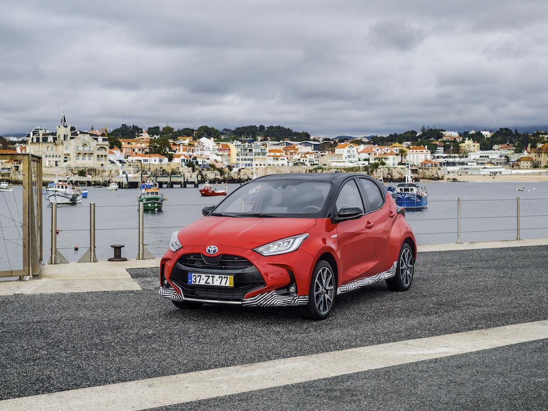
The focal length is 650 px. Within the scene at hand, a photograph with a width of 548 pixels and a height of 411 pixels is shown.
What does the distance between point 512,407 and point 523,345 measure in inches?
74.3

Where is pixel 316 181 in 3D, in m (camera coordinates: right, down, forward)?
(0.52, -0.29, 7.89)

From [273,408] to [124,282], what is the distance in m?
5.44

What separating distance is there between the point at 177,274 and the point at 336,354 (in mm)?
2076

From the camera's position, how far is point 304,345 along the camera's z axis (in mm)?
6003

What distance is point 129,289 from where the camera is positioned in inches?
346

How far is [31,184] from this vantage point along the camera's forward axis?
30.0ft

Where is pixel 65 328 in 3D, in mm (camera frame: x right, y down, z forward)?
(-2118, 1245, 6552)

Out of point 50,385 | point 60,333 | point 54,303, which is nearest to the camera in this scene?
point 50,385

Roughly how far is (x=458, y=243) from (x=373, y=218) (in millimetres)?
7845

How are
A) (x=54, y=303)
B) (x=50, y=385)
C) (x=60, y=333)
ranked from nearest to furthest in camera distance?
1. (x=50, y=385)
2. (x=60, y=333)
3. (x=54, y=303)

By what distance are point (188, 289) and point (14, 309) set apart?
2.16 m

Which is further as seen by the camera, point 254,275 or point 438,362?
point 254,275

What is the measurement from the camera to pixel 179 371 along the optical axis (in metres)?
5.15

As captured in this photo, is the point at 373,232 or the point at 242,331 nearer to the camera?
the point at 242,331

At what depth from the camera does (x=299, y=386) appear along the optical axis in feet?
15.7

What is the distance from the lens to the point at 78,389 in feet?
15.4

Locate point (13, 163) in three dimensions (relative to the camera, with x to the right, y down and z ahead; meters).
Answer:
(-3.74, -0.60, 9.27)

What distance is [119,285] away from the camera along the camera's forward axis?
29.7 ft

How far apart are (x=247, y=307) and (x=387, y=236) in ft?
7.22

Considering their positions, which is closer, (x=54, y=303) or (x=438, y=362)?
(x=438, y=362)

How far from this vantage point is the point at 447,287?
30.5 ft

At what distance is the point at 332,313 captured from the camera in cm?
745
